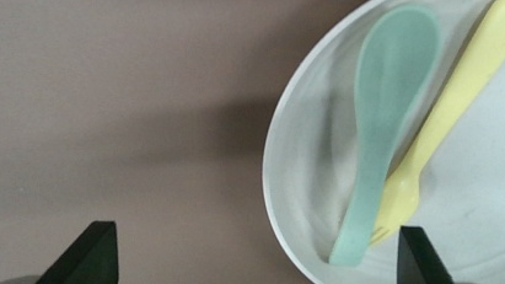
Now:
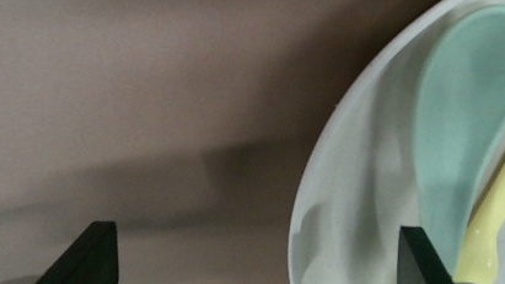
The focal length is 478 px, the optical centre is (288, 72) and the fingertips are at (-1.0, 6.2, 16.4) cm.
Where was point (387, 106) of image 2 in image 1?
[340, 71]
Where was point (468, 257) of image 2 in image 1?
[395, 191]
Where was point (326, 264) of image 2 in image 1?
[291, 185]
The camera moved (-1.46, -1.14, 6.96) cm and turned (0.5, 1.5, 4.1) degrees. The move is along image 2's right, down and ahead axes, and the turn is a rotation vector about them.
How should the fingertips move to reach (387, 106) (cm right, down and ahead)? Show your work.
In image 1: (340, 71)
Lens distortion: small
With the camera's turn undone = (340, 71) rotated by (-0.5, -1.5, -4.1) degrees = (327, 72)
Parallax in x = 327 - 387 = -60 px
Pixels from centre = 327 - 288 = 39 px
Depth = (focal length * move right - pixels from centre * move ahead) / parallax = (478 * (-1.46) - 39 * 6.96) / (-60) = (-697.88 - 271.44) / (-60) = -969.32 / (-60) = 16.2 cm
Right of the camera = (x - centre x) * depth / focal length = (387 - 288) * 16.2 / 478 = 3.4 cm
Down from the camera = (y - centre y) * depth / focal length = (106 - 72) * 16.2 / 478 = 1.2 cm
From the fingertips = (right, down, depth) - fingertips = (3.4, 1.2, 16.2) - (-1.0, 6.2, 16.4) = (4.4, -5.0, -0.2) cm
Is that point where the fingertips would close? no
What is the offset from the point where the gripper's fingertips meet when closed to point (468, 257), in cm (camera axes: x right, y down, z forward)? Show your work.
In image 1: (395, 191)
Lens distortion: small
With the camera's turn undone = (395, 191) rotated by (-0.5, -1.5, -4.1) degrees = (390, 187)
Parallax in x = 390 - 468 = -78 px
Pixels from centre = 390 - 288 = 102 px
Depth = (focal length * move right - pixels from centre * move ahead) / parallax = (478 * (-1.46) - 102 * 6.96) / (-78) = (-697.88 - 709.92) / (-78) = -1407.8 / (-78) = 18.0 cm
Right of the camera = (x - centre x) * depth / focal length = (468 - 288) * 18.0 / 478 = 6.8 cm
Down from the camera = (y - centre y) * depth / focal length = (257 - 72) * 18.0 / 478 = 7.0 cm
From the fingertips = (right, down, depth) - fingertips = (6.8, 7.0, 18.0) - (-1.0, 6.2, 16.4) = (7.8, 0.8, 1.6) cm
Is that point where the fingertips would close? no
